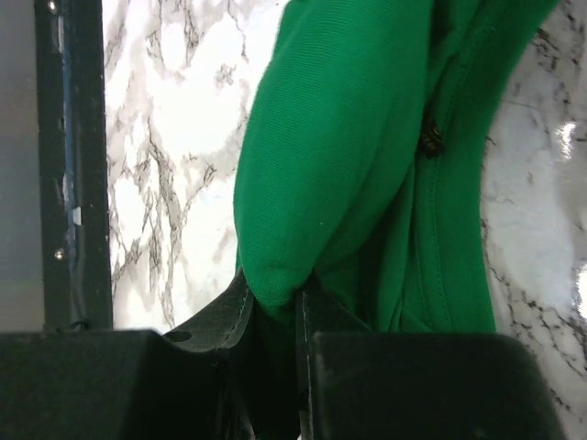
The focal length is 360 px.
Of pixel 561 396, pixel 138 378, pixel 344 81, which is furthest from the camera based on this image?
pixel 561 396

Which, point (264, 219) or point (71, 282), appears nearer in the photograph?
point (264, 219)

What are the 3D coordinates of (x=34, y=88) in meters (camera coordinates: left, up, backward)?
(0.275, 0.140, -0.374)

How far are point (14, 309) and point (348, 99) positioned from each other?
47.9cm

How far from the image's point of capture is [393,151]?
12.5cm

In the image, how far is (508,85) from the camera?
13.3cm

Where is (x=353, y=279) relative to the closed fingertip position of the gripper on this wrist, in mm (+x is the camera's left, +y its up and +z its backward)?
(-30, -4, -1)

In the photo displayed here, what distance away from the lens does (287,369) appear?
109 mm

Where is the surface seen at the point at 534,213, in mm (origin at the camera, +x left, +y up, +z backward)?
(-86, 3, -129)

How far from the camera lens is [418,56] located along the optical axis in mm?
115

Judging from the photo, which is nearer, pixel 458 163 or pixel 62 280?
pixel 458 163

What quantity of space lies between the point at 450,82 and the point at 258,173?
8.7cm

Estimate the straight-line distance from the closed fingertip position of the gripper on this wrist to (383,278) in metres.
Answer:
0.042

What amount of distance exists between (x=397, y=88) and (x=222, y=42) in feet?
0.488

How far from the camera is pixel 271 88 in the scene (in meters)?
0.105

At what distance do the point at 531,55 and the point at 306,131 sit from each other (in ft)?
0.312

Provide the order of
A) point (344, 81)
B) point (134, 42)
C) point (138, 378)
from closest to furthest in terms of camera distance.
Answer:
point (138, 378) < point (344, 81) < point (134, 42)

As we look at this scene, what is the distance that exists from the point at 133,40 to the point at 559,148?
287 mm

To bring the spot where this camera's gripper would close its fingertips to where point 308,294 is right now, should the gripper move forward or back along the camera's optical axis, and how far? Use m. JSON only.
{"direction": "back", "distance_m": 0.045}

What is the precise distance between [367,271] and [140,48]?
0.792ft

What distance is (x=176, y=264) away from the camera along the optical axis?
0.803 ft

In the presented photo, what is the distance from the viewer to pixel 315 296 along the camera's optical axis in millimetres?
103

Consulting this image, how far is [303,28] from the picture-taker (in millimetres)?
105

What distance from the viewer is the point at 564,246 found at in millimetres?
124

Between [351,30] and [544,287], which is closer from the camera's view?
[351,30]

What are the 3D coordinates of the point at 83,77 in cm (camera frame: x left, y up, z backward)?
(19.0, 12.9, -31.8)

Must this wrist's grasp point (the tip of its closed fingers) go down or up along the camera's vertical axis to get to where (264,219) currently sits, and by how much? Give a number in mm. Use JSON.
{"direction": "up", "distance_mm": 20}
